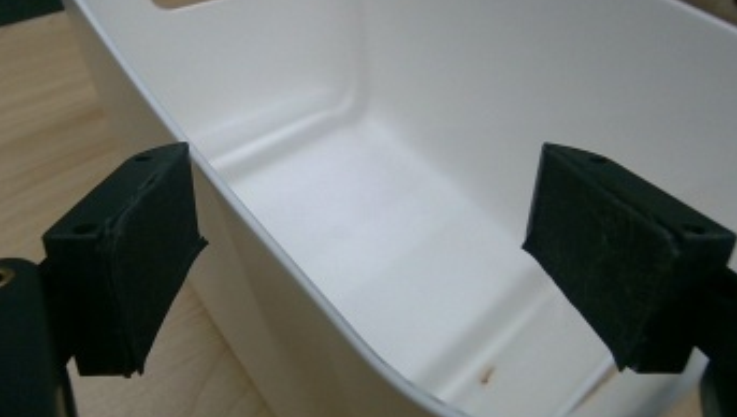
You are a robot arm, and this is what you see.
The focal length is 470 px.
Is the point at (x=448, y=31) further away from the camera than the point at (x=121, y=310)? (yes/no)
Yes
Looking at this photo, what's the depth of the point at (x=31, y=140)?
Approximately 286 millimeters
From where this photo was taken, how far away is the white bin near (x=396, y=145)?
Approximately 326 millimeters
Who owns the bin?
Can't tell from the photo.
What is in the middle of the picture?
It is an empty-looking white plastic bin.
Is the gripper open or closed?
The gripper is open, with a wide gap between its fingers.
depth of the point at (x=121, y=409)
Approximately 198 millimeters
